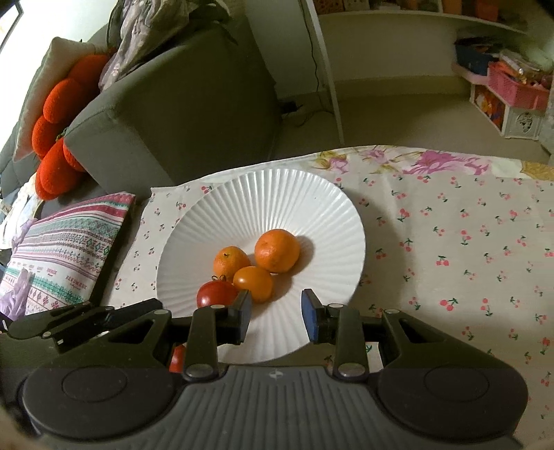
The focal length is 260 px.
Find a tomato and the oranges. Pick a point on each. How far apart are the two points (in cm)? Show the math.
Tomato: at (216, 294), depth ~ 21.1 cm
Oranges: at (277, 251), depth ~ 22.8 cm
Offset across the image ~ 6.3 cm
Depth offset = 22.8 - 21.1 = 1.7 cm
Distance = sqrt(offset across the image**2 + depth offset**2) = sqrt(6.3**2 + 1.7**2) = 6.5 cm
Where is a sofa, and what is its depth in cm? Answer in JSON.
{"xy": [180, 114], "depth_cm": 39.1}
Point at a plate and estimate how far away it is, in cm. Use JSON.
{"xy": [312, 207], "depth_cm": 26.1}
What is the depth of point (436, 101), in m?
0.885
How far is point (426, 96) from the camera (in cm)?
92.0
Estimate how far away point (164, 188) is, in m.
0.392
